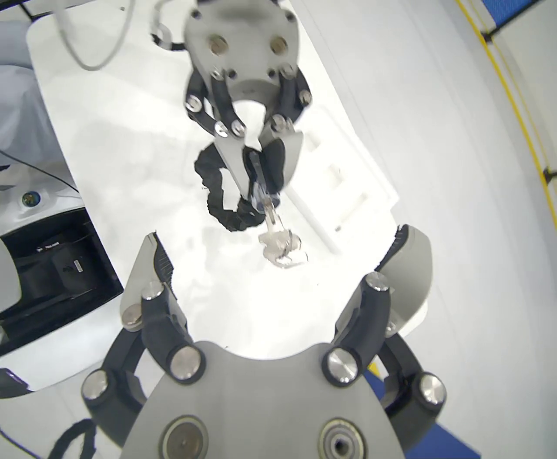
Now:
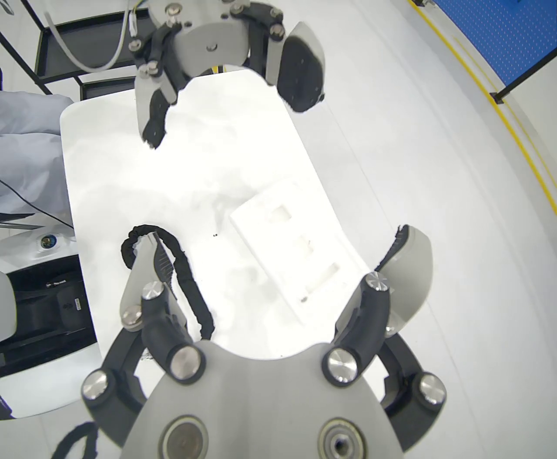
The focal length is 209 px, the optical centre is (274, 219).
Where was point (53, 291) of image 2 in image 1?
[46, 255]
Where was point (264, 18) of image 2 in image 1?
moved
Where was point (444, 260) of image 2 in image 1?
[433, 200]
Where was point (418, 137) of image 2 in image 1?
[413, 75]
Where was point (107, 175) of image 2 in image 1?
[97, 102]
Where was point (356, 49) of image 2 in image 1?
out of view
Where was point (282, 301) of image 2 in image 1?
[314, 233]
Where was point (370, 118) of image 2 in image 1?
[366, 52]
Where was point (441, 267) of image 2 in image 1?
[431, 207]
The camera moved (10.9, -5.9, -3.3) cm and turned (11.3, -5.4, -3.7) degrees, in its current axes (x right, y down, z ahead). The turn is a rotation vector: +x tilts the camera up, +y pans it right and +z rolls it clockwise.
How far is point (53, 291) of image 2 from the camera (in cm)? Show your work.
Match in image 1: (46, 255)
Lens distortion: too large to triangulate
Depth by eye ≈ 65.5 cm
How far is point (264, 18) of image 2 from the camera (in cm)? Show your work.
Match in image 1: it moved, so can't triangulate
Depth by eye ≈ 14.3 cm
